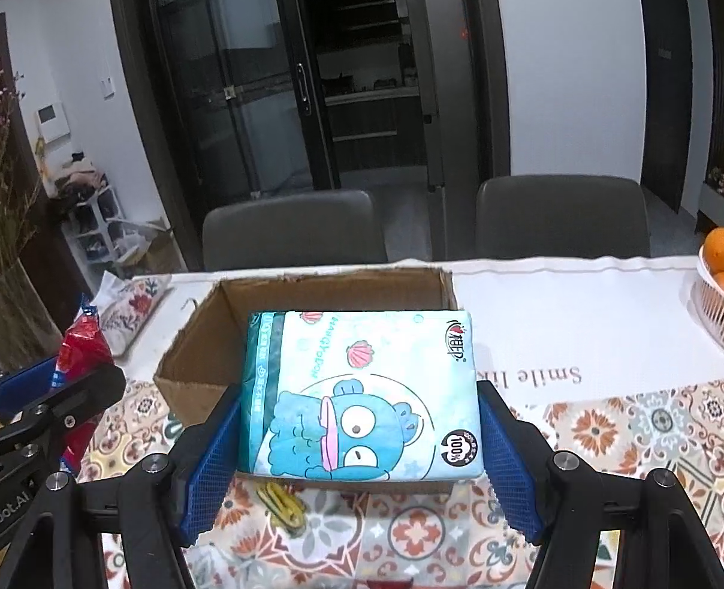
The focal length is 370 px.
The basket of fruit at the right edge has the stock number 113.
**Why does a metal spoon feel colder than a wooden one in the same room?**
Metal conducts heat away from your hand faster than wood does.

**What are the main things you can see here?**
Tissue pack, cardboard box, patterned tablecloth, two chairs, oranges, gripper arms, glass door

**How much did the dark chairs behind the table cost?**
I can't tell what the chairs cost from a photo.

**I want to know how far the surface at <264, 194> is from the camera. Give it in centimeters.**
162 centimetres

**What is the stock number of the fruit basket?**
113

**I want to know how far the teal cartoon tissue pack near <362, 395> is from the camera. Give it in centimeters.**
10 centimetres

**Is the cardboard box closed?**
No, the cardboard box is open at the top.

